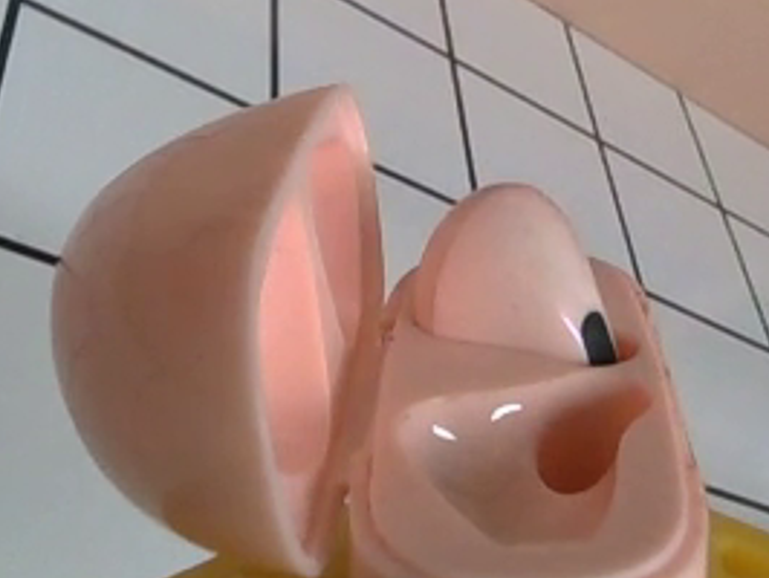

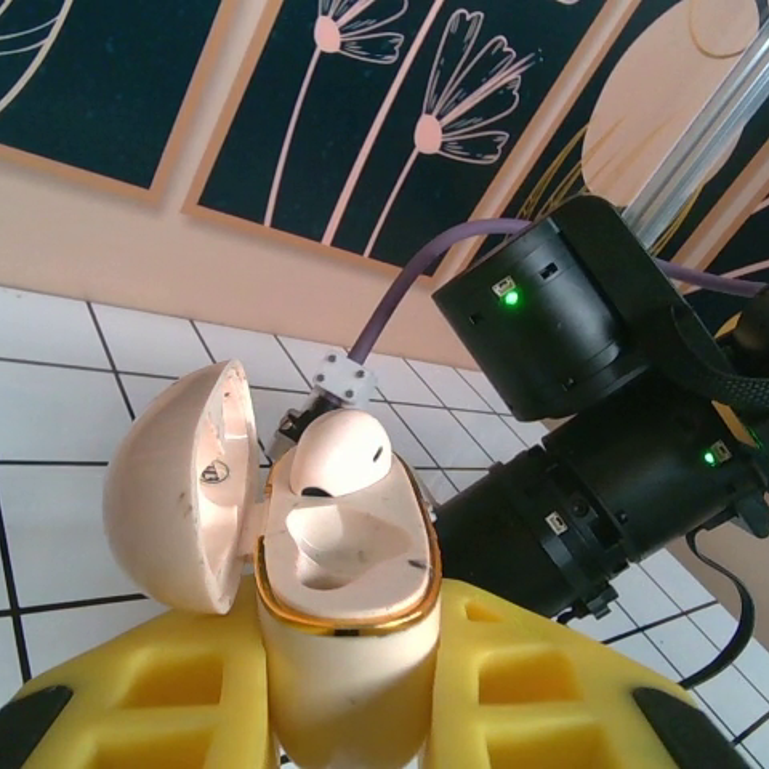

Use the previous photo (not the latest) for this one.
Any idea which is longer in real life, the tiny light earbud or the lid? The lid.
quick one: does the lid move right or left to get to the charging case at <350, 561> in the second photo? Right.
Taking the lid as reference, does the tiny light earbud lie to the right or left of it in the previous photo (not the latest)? Right.
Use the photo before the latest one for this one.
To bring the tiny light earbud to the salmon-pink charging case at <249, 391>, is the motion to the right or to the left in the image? Left.
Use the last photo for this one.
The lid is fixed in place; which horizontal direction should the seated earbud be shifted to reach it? Left.
